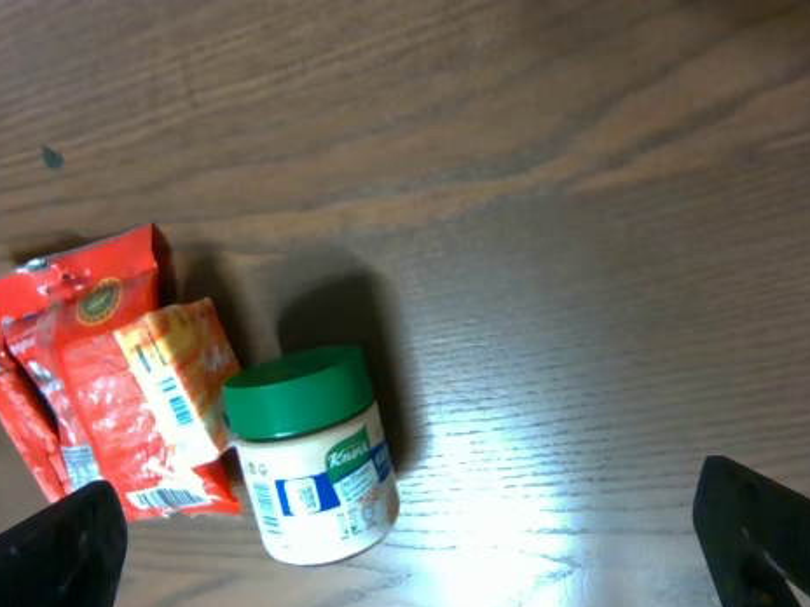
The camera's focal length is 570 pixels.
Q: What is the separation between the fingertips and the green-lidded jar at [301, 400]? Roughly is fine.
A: 14 cm
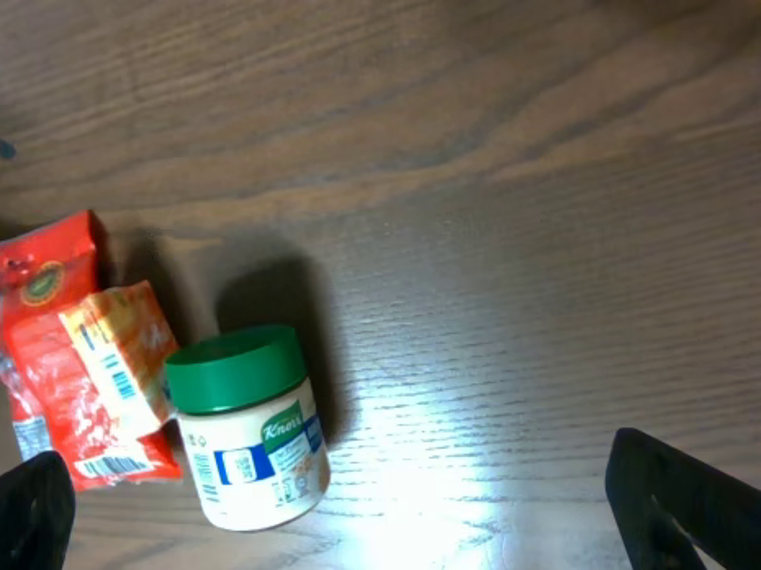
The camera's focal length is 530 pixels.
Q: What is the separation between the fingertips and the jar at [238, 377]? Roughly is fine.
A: 14 cm
